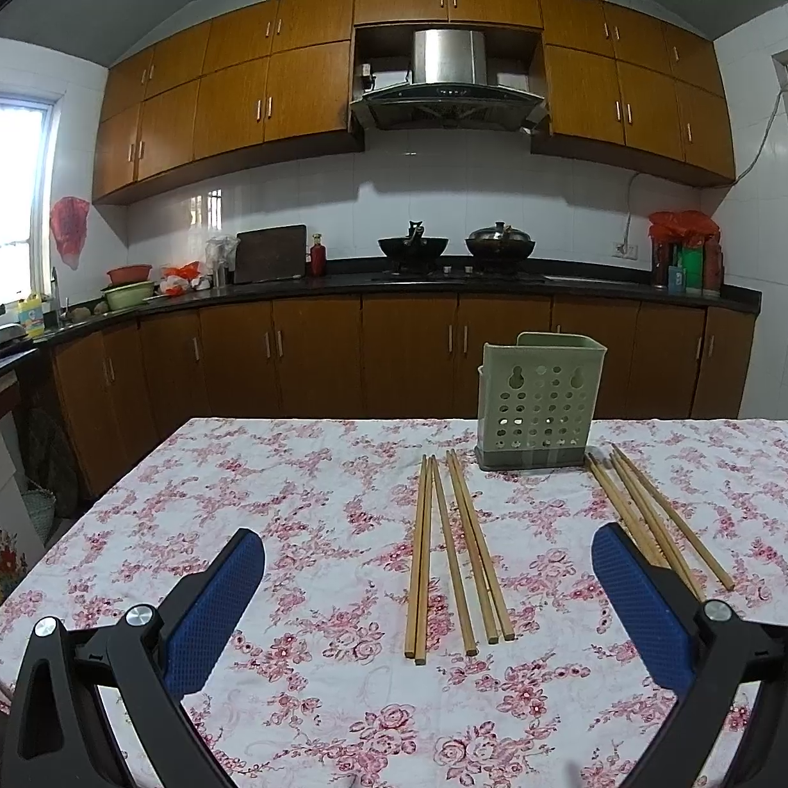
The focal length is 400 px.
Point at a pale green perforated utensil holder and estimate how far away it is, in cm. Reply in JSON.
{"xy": [538, 385], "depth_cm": 40.3}
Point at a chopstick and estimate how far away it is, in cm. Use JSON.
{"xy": [723, 576], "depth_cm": 25.0}
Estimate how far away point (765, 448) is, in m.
0.466
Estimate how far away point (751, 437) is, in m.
0.507
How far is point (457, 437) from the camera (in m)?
0.520
